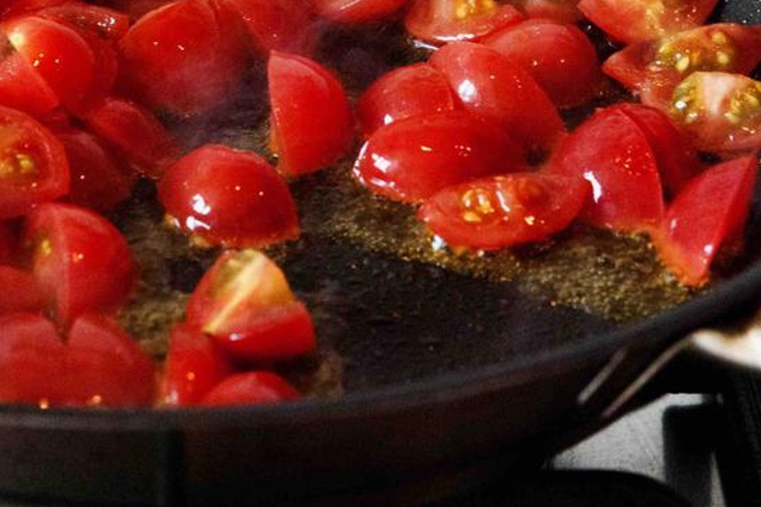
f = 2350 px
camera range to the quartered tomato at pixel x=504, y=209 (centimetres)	47.8
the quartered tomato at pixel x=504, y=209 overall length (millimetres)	34
